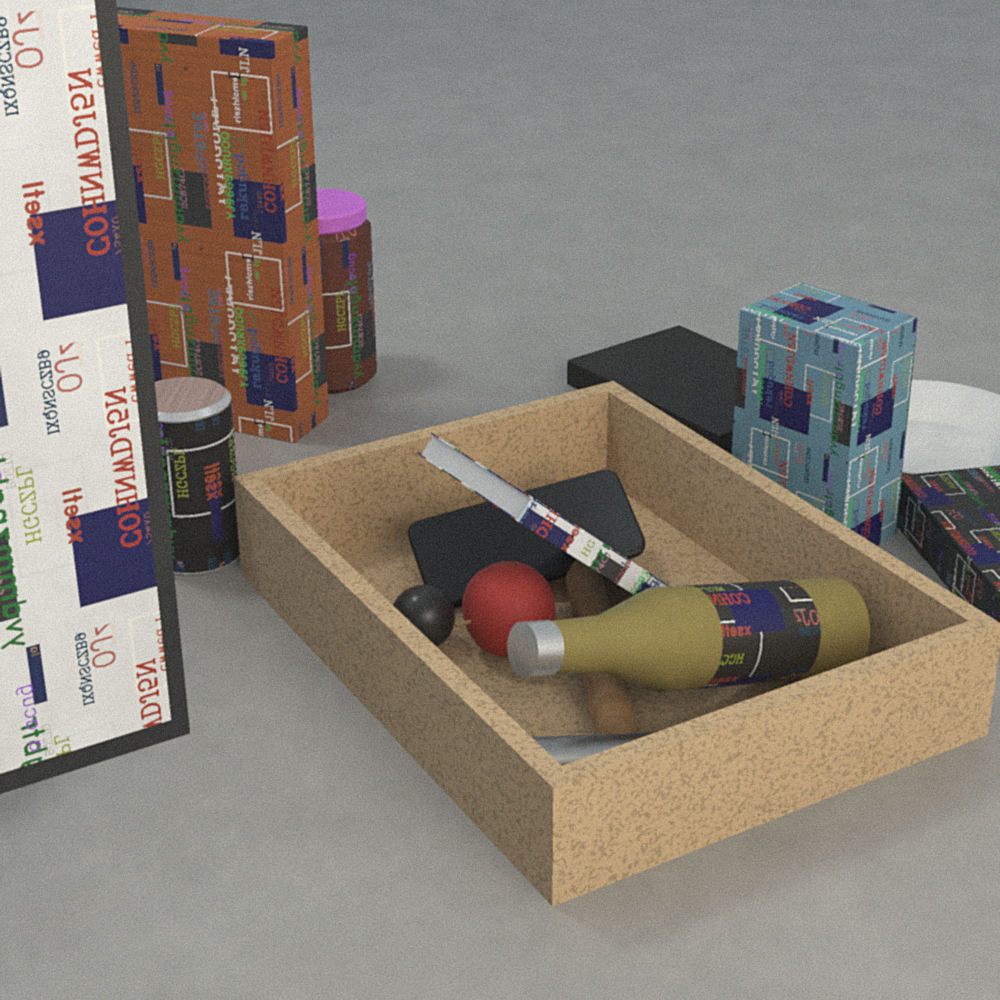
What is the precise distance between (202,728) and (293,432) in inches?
15.29

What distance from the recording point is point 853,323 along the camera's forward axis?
4.012 feet

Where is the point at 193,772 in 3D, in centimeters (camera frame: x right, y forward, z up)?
(-17.5, 106.3, -15.6)

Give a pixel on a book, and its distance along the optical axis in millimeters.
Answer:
(539, 517), 1053 millimeters

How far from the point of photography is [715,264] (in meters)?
1.792

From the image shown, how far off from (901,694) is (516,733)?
0.226 meters

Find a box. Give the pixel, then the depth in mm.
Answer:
(827, 402), 1222 mm

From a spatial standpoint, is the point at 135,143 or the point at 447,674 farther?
the point at 135,143

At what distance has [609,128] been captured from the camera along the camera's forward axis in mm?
2202

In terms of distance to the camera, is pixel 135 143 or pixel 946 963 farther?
pixel 135 143

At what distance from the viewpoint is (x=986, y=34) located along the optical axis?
259.7 cm

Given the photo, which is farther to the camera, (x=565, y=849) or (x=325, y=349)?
(x=325, y=349)

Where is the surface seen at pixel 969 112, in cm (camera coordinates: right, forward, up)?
(56.8, 225.2, 46.8)

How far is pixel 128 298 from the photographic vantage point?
780mm

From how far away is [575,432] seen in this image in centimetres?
134.7

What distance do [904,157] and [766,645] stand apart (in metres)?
1.166

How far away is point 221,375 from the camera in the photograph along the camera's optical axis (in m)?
1.447

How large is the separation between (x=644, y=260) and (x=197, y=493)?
70.3cm

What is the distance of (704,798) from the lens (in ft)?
3.229
